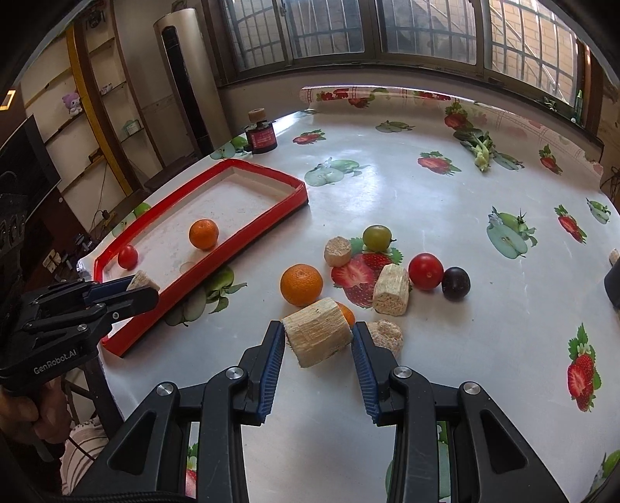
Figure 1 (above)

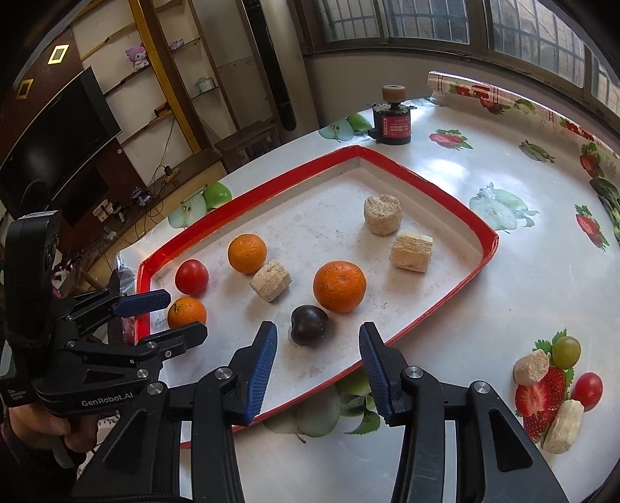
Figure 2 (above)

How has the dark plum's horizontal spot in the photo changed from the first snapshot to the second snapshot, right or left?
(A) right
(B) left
B
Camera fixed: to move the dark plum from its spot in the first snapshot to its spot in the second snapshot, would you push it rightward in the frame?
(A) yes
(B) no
B
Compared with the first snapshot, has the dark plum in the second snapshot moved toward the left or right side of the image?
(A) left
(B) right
A
